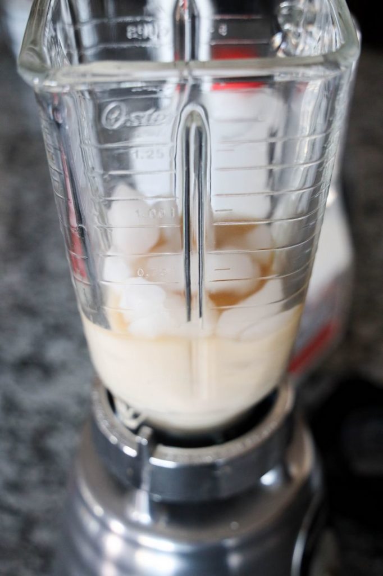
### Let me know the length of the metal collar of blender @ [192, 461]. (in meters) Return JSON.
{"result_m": 0.091}

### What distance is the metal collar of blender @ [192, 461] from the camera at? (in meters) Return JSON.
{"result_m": 0.443}

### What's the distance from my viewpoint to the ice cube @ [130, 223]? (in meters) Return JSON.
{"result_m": 0.397}

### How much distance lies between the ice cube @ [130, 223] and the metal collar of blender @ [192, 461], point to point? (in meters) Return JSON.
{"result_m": 0.124}

